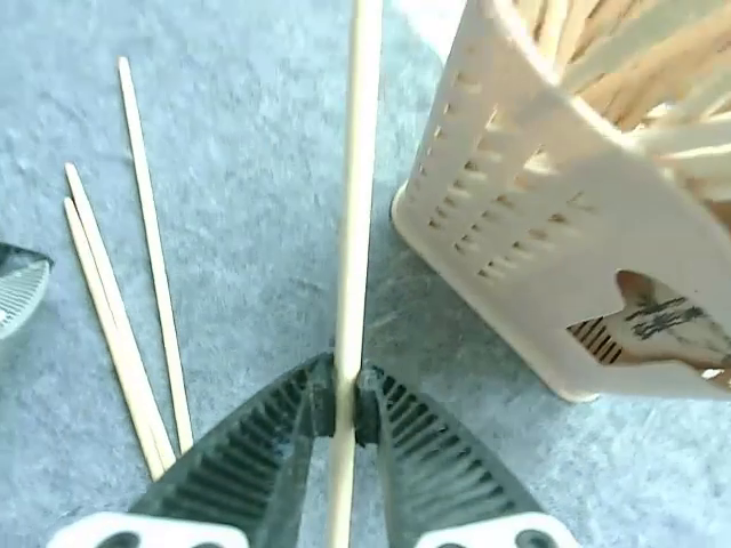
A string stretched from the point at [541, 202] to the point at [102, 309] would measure 20 cm.
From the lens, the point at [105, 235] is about 25 cm away.
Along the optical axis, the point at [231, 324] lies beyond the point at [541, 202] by 9 cm.
